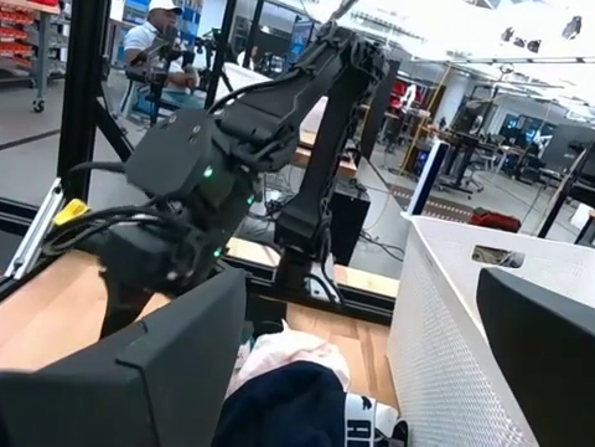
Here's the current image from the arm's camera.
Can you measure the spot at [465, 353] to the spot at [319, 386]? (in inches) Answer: about 6.1 inches
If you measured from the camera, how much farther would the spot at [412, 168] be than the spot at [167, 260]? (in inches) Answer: about 201.9 inches
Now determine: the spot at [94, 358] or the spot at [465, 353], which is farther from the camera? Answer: the spot at [465, 353]
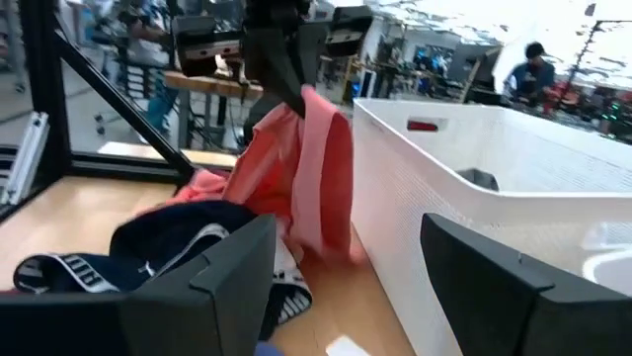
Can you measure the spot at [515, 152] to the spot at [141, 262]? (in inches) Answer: about 23.1 inches
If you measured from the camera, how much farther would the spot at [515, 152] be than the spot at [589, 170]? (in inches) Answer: about 4.7 inches
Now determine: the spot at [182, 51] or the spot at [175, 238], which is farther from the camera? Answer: the spot at [175, 238]
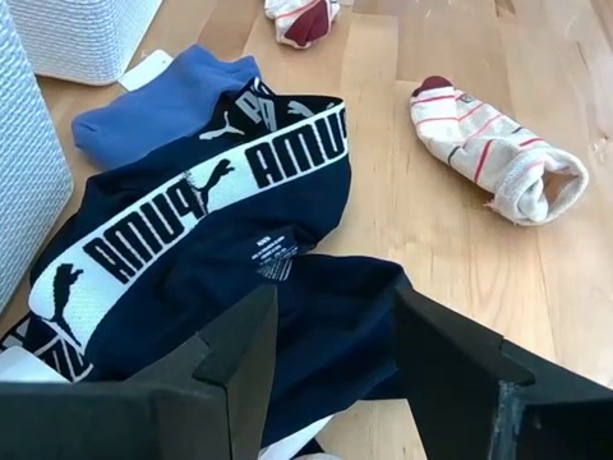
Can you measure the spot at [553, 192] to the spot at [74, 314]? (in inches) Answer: about 10.5 inches
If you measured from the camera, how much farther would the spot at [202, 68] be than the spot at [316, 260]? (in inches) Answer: about 3.8 inches
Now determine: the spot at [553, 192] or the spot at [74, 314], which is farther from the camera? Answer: the spot at [553, 192]
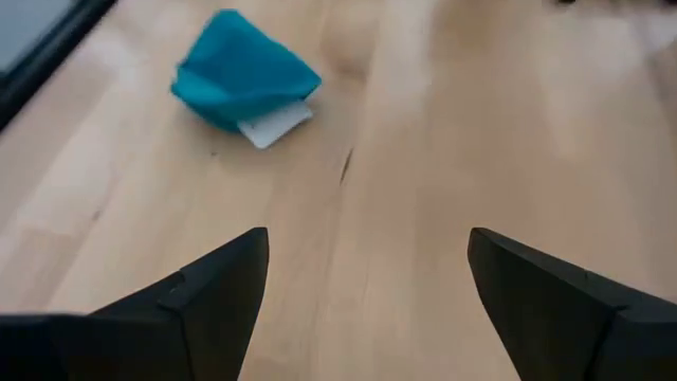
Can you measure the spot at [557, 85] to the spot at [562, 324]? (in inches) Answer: about 12.2 inches
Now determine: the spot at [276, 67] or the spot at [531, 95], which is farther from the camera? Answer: the spot at [531, 95]
